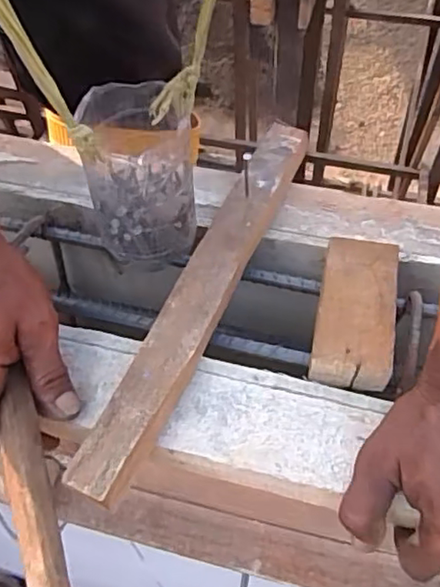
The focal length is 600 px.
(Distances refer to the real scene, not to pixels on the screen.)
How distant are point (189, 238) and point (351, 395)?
152mm

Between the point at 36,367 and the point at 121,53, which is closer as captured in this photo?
the point at 36,367

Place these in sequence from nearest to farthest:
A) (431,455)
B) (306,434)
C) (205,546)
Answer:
(431,455) < (306,434) < (205,546)

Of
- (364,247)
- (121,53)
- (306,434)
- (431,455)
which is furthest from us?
(121,53)

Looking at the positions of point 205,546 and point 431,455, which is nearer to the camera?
point 431,455

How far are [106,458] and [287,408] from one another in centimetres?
11.2

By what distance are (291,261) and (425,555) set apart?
229 mm

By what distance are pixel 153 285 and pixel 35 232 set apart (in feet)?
0.36

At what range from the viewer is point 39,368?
0.37 m

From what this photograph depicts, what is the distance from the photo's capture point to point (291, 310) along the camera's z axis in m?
0.54

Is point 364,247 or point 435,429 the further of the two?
point 364,247

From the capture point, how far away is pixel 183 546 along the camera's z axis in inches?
26.58

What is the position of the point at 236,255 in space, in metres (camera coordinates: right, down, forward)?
(0.012, -0.026, 0.417)

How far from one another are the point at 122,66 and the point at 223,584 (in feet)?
3.94

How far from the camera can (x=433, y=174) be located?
2.36 m

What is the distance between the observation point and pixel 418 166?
2398mm

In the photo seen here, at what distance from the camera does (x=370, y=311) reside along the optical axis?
390mm

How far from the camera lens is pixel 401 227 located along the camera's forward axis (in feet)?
1.48

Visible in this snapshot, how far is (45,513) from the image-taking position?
1.074 ft

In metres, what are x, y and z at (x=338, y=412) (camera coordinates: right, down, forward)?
(0.074, 0.074, 0.371)

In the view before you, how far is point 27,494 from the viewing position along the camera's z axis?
330mm

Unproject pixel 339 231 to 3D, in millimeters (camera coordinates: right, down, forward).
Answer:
(92, -48, 456)

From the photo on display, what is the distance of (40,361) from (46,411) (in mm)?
31
